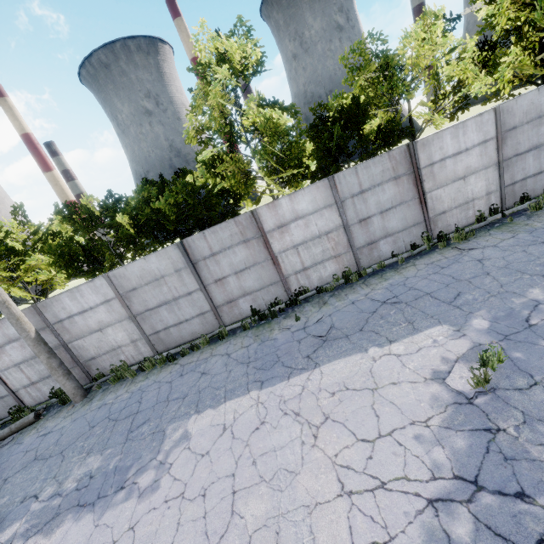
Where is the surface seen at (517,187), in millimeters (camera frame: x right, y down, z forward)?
(9086, -3134, 10078)

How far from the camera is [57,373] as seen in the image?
9.49 meters

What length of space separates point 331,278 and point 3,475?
38.3ft

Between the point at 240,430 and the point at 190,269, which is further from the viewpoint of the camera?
the point at 190,269

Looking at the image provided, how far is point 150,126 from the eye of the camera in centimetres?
6631

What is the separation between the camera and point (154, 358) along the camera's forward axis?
34.5 ft

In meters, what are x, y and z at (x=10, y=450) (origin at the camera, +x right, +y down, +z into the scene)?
(-8.46, 5.76, 8.80)

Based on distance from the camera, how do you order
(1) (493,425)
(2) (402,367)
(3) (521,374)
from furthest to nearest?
(2) (402,367) → (3) (521,374) → (1) (493,425)

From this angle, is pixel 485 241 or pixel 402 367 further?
pixel 485 241

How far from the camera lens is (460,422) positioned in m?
4.29

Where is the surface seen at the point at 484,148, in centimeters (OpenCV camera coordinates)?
(735, -428, 942)

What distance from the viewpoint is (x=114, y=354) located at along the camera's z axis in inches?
421

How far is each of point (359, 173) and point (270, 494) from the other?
9186mm

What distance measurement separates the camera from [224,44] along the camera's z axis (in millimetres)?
10359

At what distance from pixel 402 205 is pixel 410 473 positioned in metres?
8.49

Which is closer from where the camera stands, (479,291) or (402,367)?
(402,367)

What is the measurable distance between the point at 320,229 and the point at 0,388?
13.9 metres

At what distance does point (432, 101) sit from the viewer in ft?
49.4

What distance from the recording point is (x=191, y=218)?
37.5ft

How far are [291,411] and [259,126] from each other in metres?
8.35

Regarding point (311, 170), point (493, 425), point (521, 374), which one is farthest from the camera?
point (311, 170)

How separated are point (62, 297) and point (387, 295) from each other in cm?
1120

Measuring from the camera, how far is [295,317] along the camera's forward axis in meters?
8.81
